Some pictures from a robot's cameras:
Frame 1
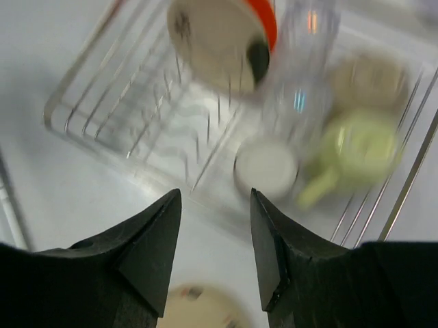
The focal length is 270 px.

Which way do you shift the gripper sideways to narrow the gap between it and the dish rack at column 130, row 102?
left
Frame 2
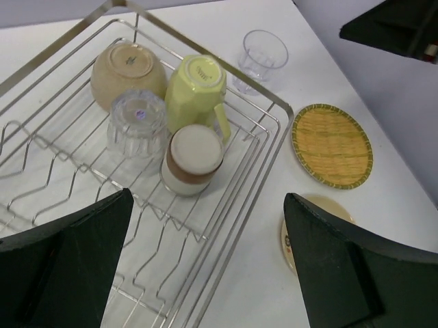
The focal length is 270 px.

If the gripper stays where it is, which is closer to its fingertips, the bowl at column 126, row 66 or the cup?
the cup
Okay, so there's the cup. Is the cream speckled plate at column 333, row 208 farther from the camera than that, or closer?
farther
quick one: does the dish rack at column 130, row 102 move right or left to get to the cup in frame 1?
right
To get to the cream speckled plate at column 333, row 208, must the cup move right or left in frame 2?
right
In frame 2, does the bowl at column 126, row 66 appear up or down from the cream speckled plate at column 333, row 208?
up
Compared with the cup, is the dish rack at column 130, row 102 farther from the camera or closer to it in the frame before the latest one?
farther
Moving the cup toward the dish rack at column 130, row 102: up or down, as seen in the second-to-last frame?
up
